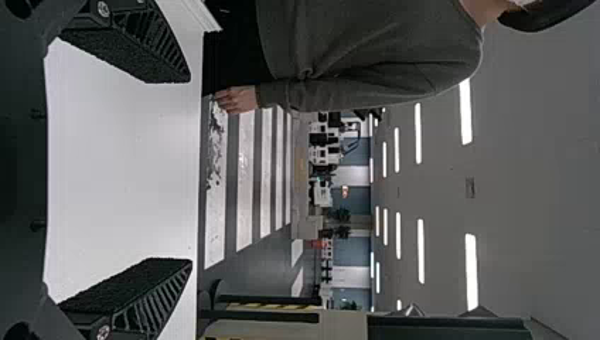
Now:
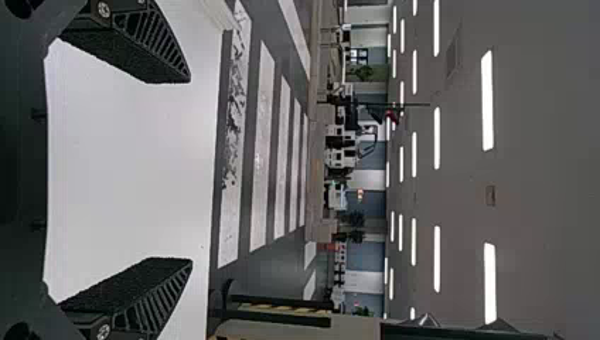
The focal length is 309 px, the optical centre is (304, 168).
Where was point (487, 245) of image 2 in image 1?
[468, 236]
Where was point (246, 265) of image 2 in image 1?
[234, 265]
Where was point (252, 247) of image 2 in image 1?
[239, 246]
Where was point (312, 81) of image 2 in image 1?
hidden
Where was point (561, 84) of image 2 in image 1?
[532, 79]
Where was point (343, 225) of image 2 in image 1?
[329, 222]
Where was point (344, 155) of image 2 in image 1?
[328, 152]
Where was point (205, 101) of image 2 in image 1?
[189, 103]
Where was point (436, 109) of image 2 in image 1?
[417, 105]
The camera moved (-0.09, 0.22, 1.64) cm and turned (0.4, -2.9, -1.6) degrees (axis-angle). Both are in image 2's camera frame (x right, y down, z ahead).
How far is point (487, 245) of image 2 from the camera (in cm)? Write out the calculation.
Same point in image 1: (468, 236)
Lens distortion: small
With the camera's turn undone = (468, 236) rotated by (-0.4, 2.9, 1.6) degrees = (487, 245)
Disparity in x = 487 - 487 = 0 px, too small to triangulate
Depth by eye ≈ 373.0 cm
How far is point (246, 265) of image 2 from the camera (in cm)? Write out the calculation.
Same point in image 1: (234, 265)
Lens distortion: small
With the camera's turn undone = (234, 265) rotated by (-0.4, 2.9, 1.6) degrees = (247, 265)
Disparity in x = 247 - 246 = 1 px, too small to triangulate
Depth by eye ≈ 301.7 cm
